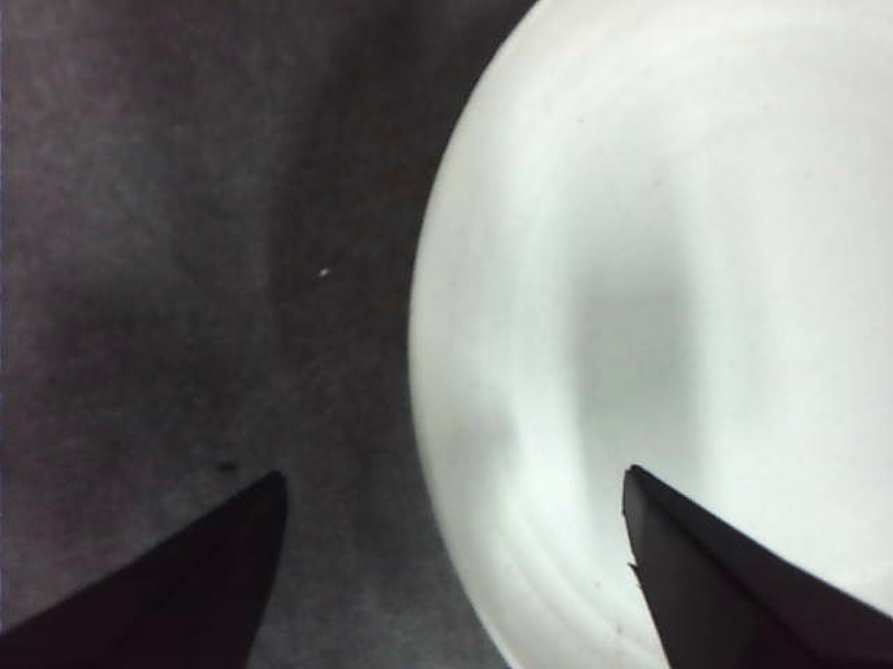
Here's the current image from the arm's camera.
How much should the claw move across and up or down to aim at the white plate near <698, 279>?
0.056 metres to the right / 0.031 metres up
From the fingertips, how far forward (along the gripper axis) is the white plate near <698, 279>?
0.040 metres
